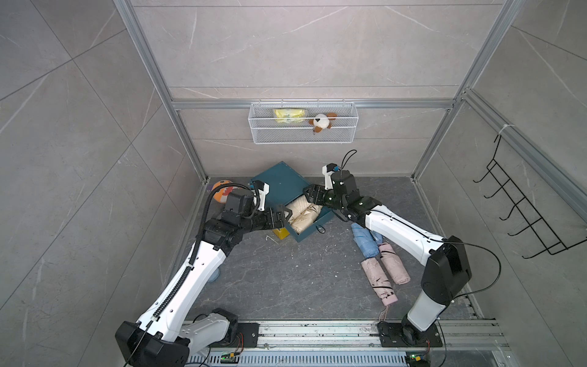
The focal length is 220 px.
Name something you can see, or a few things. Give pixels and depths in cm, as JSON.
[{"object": "teal and yellow drawer box", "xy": [285, 184], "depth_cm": 89.4}, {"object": "brown white plush dog", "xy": [321, 121], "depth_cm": 87.0}, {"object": "yellow package in basket", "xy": [281, 115], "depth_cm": 85.4}]
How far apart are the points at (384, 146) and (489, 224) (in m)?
0.537
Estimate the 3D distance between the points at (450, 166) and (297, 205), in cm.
74.1
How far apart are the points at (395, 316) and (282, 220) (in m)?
0.547
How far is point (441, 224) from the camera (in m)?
1.094
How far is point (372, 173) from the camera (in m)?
1.274
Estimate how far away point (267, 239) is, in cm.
98.7
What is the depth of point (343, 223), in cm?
104.0
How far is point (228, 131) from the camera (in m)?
1.047
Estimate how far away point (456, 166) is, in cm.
96.8
